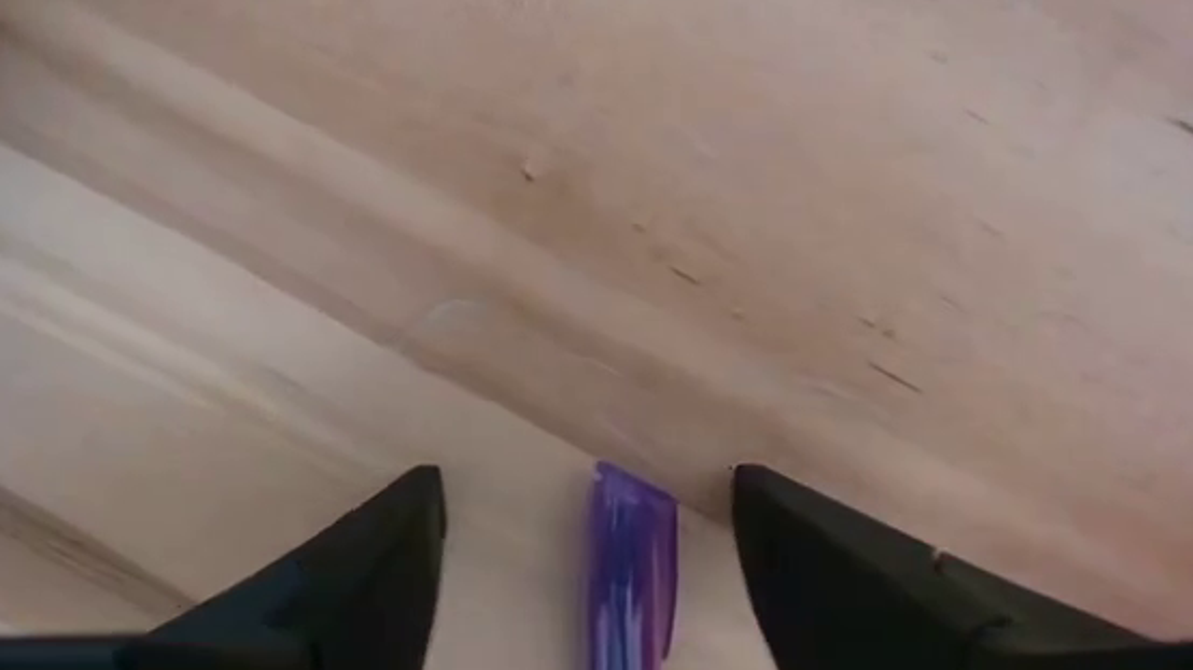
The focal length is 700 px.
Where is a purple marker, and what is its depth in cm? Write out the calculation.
Location: (632, 615)
Edge pixels: (586, 612), (672, 612)
Apparent size = 672 - 586 = 86 px
Actual size ≈ 1.4 cm
Distance from the camera = focal length · actual size / apparent size = 700 · 1.4 / 86 = 11.4 cm
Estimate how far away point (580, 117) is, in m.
0.103
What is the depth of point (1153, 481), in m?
0.115
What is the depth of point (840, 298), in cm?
10.8
